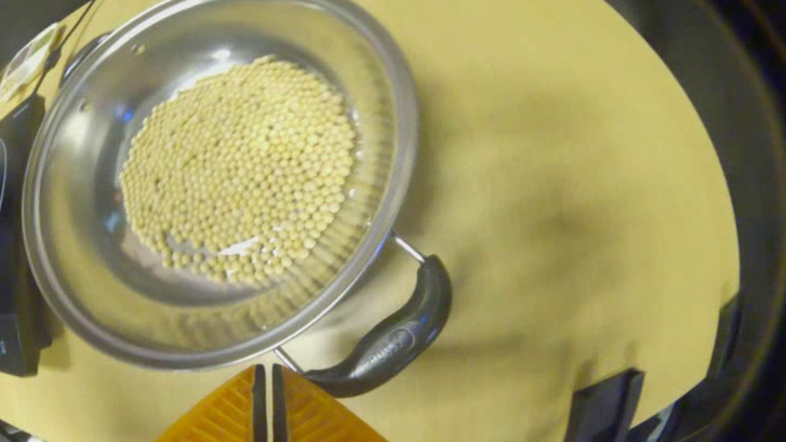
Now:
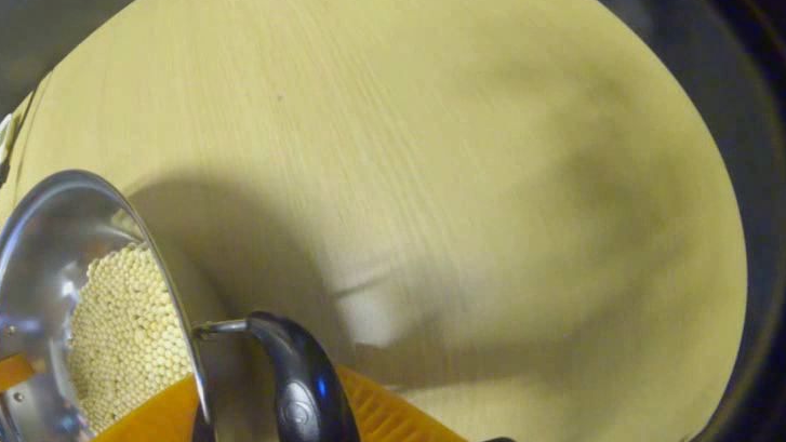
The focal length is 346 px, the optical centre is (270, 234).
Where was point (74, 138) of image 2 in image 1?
hidden
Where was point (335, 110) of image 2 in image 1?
[432, 10]
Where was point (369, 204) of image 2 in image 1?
[465, 57]
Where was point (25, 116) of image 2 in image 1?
[78, 22]
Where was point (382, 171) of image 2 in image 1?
[469, 42]
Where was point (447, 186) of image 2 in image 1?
[510, 55]
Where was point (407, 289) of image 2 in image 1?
[500, 103]
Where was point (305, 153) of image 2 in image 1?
[414, 28]
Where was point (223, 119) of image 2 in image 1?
hidden
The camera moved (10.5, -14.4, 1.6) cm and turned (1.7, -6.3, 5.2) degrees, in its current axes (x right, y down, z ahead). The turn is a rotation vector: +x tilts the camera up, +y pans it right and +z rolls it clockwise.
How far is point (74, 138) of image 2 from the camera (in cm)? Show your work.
In image 1: hidden, so can't triangulate
Depth by eye ≈ 34.4 cm
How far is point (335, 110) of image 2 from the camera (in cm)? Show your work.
In image 1: (432, 10)
Lens distortion: too large to triangulate
Depth by eye ≈ 19.2 cm
